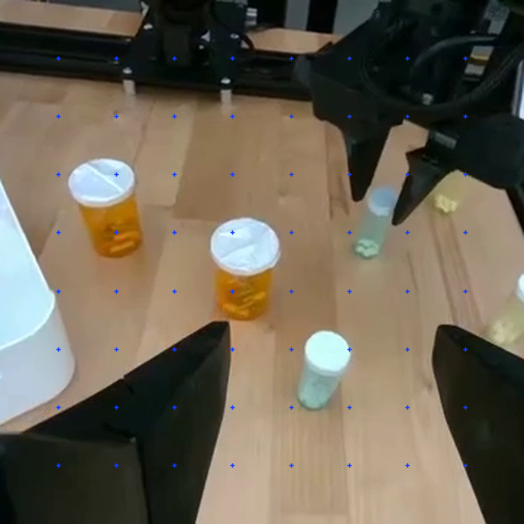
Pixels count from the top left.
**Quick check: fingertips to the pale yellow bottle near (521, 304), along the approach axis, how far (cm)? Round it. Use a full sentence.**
Measured along the approach axis, the fingertips are short of the pale yellow bottle near (521, 304) by 20 cm.

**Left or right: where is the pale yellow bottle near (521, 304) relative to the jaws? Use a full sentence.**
The pale yellow bottle near (521, 304) lies to the gripper's right.

